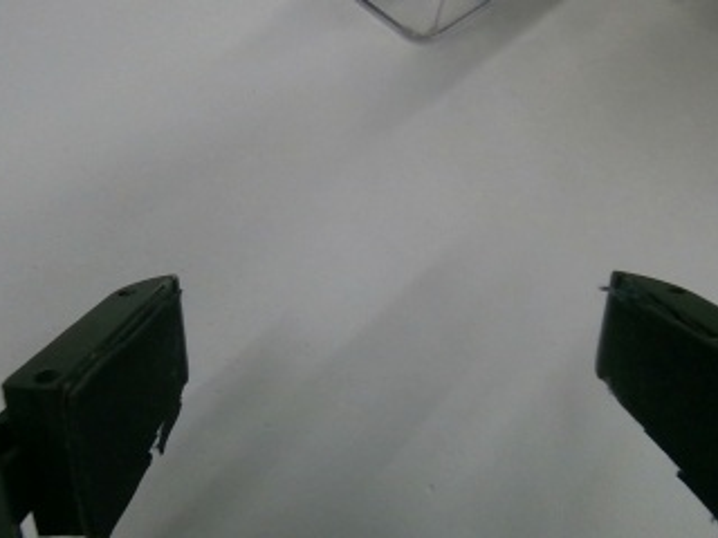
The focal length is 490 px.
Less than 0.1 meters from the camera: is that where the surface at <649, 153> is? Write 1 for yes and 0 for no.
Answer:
0
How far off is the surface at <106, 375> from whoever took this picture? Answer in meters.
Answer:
Measured from the camera, the surface at <106, 375> is 0.064 meters away.
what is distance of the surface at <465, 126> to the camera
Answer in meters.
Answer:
Looking through the camera, the surface at <465, 126> is about 0.172 meters away.
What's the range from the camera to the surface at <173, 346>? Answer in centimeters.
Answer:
The surface at <173, 346> is at a depth of 8.2 centimeters.
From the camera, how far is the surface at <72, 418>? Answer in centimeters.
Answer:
From where the picture was taken, the surface at <72, 418> is about 5.8 centimeters away.
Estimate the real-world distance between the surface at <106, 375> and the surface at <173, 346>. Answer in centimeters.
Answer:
The distance of the surface at <106, 375> from the surface at <173, 346> is about 1.8 centimeters.
